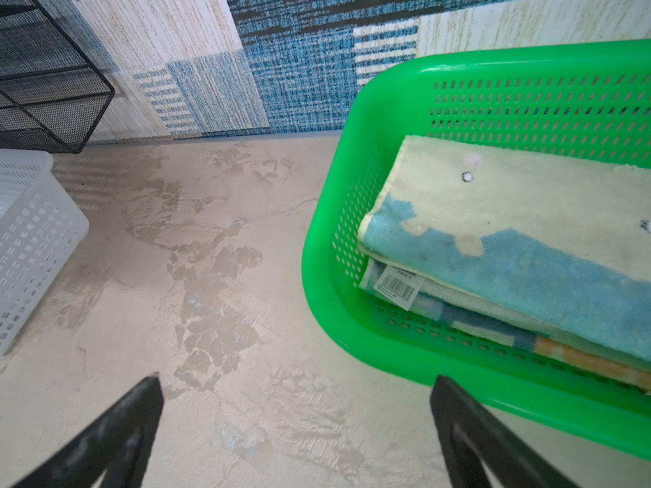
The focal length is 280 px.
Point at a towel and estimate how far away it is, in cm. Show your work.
Location: (549, 242)
Endpoints: (522, 328), (552, 155)
Size in the image = sqrt((552 - 522)^2 + (328 - 155)^2) = 176 px
Real size ≈ 13.5 cm
Distance from the camera = focal length * real size / size in the image = 280 * 13.5 / 176 = 21.5 cm
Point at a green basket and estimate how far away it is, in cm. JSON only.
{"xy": [601, 102], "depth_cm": 23.0}
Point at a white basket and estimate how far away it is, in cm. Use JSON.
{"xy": [24, 225], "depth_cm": 32.3}
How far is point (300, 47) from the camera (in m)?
0.34
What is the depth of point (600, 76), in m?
0.22
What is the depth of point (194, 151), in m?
0.45
